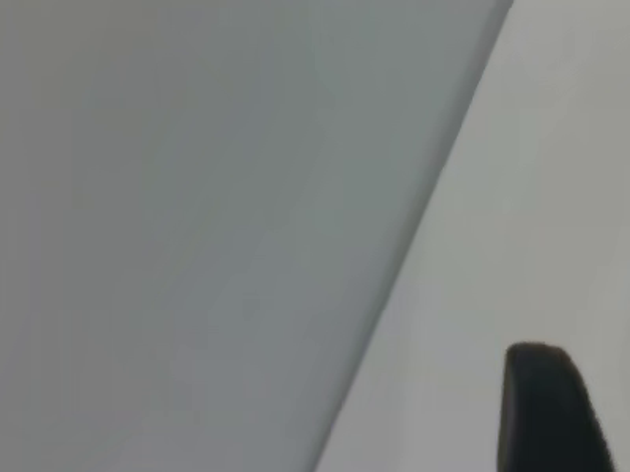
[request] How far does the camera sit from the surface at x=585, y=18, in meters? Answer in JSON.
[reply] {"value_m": 0.668}
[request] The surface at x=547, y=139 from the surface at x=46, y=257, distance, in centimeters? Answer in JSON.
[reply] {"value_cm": 34.8}
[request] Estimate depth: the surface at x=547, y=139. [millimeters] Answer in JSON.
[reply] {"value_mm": 677}
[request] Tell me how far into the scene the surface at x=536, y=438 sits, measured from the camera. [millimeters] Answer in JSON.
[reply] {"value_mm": 102}
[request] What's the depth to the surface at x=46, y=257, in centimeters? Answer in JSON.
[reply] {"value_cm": 61.0}
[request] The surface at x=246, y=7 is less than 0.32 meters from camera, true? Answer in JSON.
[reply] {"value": false}
